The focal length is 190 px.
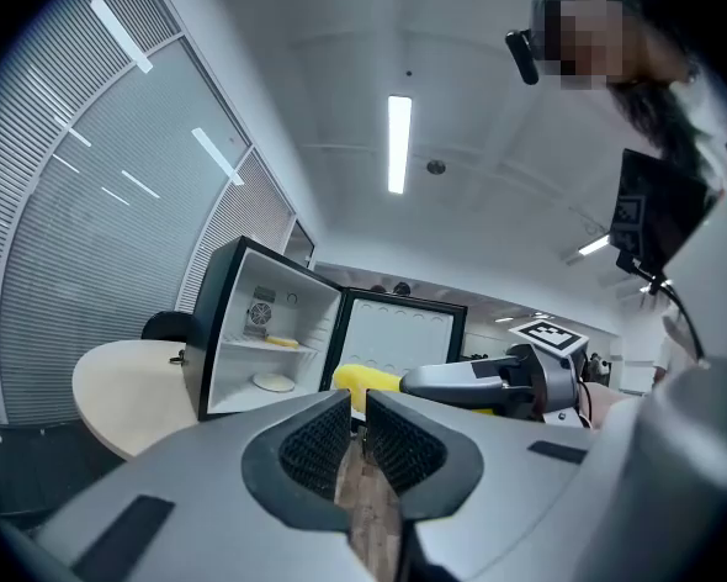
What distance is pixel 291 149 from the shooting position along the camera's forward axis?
186.5cm

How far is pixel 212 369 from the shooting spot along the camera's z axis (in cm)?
32.7

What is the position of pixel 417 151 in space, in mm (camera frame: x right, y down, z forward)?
(717, -1839, 2084)

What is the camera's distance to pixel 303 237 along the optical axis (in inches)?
115.53

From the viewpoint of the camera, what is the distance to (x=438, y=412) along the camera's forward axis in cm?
7.2

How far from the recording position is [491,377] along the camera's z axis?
11.4 cm

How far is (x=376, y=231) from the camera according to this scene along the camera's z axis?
3226 mm

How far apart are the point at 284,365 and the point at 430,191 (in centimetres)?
305.1

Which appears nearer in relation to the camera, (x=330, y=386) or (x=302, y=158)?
(x=330, y=386)

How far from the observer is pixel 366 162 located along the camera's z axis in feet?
7.917

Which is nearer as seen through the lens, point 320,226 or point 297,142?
point 297,142

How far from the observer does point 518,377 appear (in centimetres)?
11.4

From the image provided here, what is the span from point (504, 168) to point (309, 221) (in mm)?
2916

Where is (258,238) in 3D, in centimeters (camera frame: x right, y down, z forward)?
(-111.5, -56.5, 177.6)

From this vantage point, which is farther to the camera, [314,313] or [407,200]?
[407,200]

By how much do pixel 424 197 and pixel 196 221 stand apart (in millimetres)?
3011

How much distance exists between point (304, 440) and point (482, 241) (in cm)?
367.3
